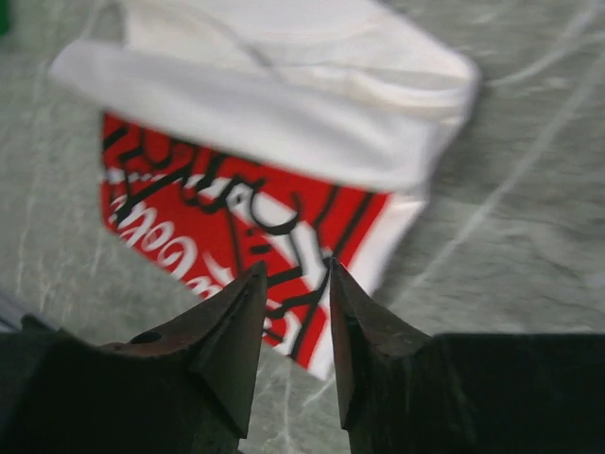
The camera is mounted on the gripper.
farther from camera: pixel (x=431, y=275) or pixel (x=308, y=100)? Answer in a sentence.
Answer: Comparing pixel (x=431, y=275) with pixel (x=308, y=100), the object at greater depth is pixel (x=431, y=275).
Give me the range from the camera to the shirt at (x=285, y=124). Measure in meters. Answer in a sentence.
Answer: From where the picture was taken, the shirt at (x=285, y=124) is about 0.202 meters away.
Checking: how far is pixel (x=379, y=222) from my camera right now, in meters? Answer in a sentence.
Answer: As far as I can tell, pixel (x=379, y=222) is 0.218 meters from the camera.
